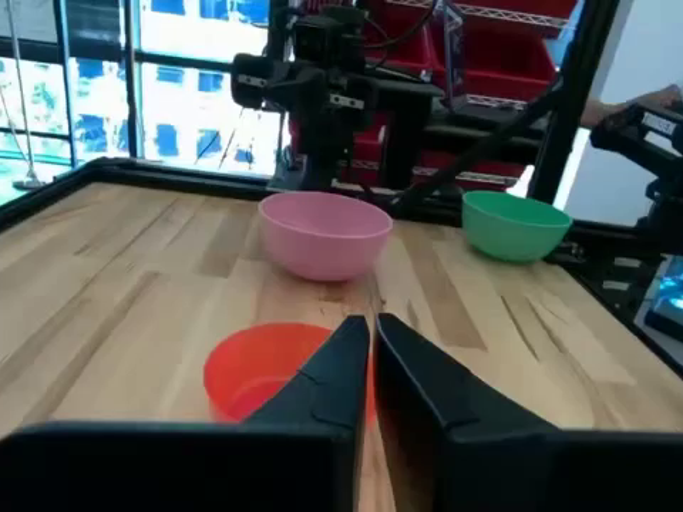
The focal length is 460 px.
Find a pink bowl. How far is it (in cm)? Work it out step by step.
Pixel: (339, 248)
Edge pixels: (262, 236), (386, 236)
Size in the image = 386 − 262 = 124 px
Actual size ≈ 13.4 cm
Depth = focal length × actual size / size in the image = 460 × 13.4 / 124 = 49.7 cm
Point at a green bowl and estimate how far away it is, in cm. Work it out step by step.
Pixel: (515, 228)
Edge pixels: (463, 217), (561, 240)
Size in the image = √((561 − 463)² + (240 − 217)²) = 101 px
Actual size ≈ 13.6 cm
Depth = focal length × actual size / size in the image = 460 × 13.6 / 101 = 61.9 cm
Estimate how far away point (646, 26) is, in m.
2.461
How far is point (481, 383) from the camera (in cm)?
6.9
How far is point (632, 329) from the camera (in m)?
0.522
